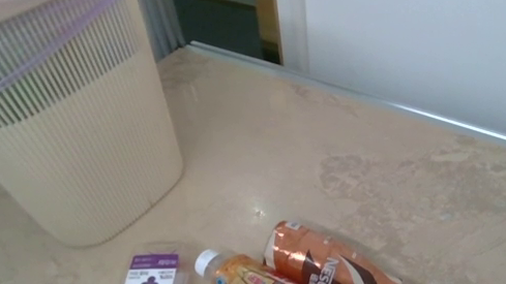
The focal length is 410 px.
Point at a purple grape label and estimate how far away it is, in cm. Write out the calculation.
Location: (152, 261)
Endpoints: (131, 261), (178, 261)
Apparent span = 178 - 131 = 47 px
True span: about 5.2 cm
Depth = focal length * true span / apparent span = 410 * 5.2 / 47 = 45.4 cm
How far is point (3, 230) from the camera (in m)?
0.552
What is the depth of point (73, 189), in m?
0.446
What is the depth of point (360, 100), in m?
0.659
